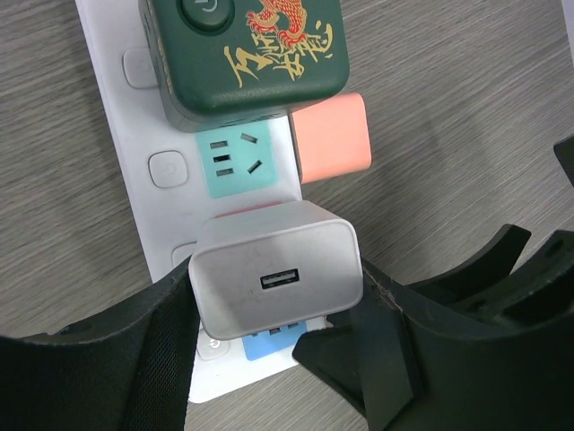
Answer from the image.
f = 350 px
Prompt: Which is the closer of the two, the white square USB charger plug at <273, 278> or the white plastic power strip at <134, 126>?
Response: white square USB charger plug

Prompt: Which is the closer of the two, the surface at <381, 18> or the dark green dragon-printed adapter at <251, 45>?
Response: dark green dragon-printed adapter at <251, 45>

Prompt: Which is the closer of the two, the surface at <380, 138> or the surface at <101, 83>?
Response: surface at <101, 83>

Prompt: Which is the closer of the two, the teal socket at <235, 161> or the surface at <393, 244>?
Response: teal socket at <235, 161>

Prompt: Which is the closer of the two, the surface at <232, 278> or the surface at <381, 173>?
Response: surface at <232, 278>

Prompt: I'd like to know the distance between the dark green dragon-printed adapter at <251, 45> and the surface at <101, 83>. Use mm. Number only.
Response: 76

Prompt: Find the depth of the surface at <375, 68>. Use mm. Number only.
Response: 218

